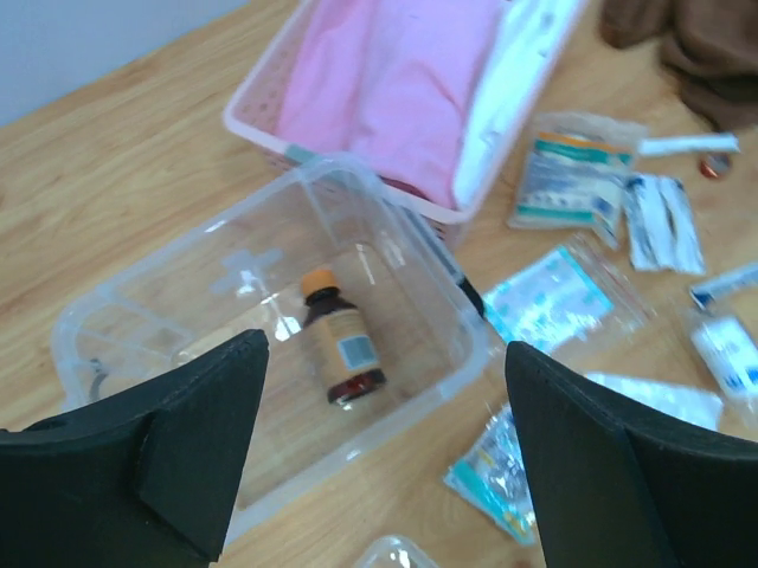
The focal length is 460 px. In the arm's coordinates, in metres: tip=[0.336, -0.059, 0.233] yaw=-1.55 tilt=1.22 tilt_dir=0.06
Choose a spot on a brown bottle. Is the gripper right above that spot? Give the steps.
Brown bottle: at (348, 361)
Where the gripper would land: (419, 409)
Offset right in the image ≈ -0.046 m
Offset up in the image ≈ 0.027 m
Image right, in the arm's axes = (cos(yaw), sin(yaw)) = (cos(-1.55), sin(-1.55)) = (0.021, -1.000)
Image up, in the arm's axes = (-sin(yaw), cos(yaw)) = (1.000, 0.021)
Move = offset right × image right + offset up × image up = -0.046 × (0.021, -1.000) + 0.027 × (1.000, 0.021) = (0.026, 0.047) m
Goal = tip + move = (0.336, -0.059) + (0.026, 0.047) = (0.362, -0.012) m
Length of the move = √(0.026² + 0.047²) = 0.054 m
Lined up (within 0.02 m)? 0.054 ≥ 0.02, so no
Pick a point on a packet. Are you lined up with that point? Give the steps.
Packet: at (580, 160)
Where the gripper would land: (419, 409)
Offset right in the image ≈ 0.138 m
Offset up in the image ≈ 0.204 m
Image right, in the arm's axes = (cos(yaw), sin(yaw)) = (cos(-1.55), sin(-1.55)) = (0.021, -1.000)
Image up, in the arm's axes = (-sin(yaw), cos(yaw)) = (1.000, 0.021)
Move = offset right × image right + offset up × image up = 0.138 × (0.021, -1.000) + 0.204 × (1.000, 0.021) = (0.207, -0.134) m
Goal = tip + move = (0.336, -0.059) + (0.207, -0.134) = (0.543, -0.193) m
Length of the move = √(0.207² + (-0.134)²) = 0.247 m
Lined up (within 0.02 m)? 0.247 ≥ 0.02, so no
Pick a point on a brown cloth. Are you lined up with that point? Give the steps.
Brown cloth: at (708, 44)
Where the gripper would land: (419, 409)
Offset right in the image ≈ 0.253 m
Offset up in the image ≈ 0.307 m
Image right, in the arm's axes = (cos(yaw), sin(yaw)) = (cos(-1.55), sin(-1.55)) = (0.021, -1.000)
Image up, in the arm's axes = (-sin(yaw), cos(yaw)) = (1.000, 0.021)
Move = offset right × image right + offset up × image up = 0.253 × (0.021, -1.000) + 0.307 × (1.000, 0.021) = (0.312, -0.247) m
Goal = tip + move = (0.336, -0.059) + (0.312, -0.247) = (0.648, -0.306) m
Length of the move = √(0.312² + (-0.247)²) = 0.398 m
Lined up (within 0.02 m)? 0.398 ≥ 0.02, so no
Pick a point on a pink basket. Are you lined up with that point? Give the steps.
Pink basket: at (251, 113)
Where the gripper would land: (419, 409)
Offset right in the image ≈ -0.132 m
Offset up in the image ≈ 0.226 m
Image right, in the arm's axes = (cos(yaw), sin(yaw)) = (cos(-1.55), sin(-1.55)) = (0.021, -1.000)
Image up, in the arm's axes = (-sin(yaw), cos(yaw)) = (1.000, 0.021)
Move = offset right × image right + offset up × image up = -0.132 × (0.021, -1.000) + 0.226 × (1.000, 0.021) = (0.223, 0.137) m
Goal = tip + move = (0.336, -0.059) + (0.223, 0.137) = (0.559, 0.078) m
Length of the move = √(0.223² + 0.137²) = 0.262 m
Lined up (within 0.02 m)? 0.262 ≥ 0.02, so no
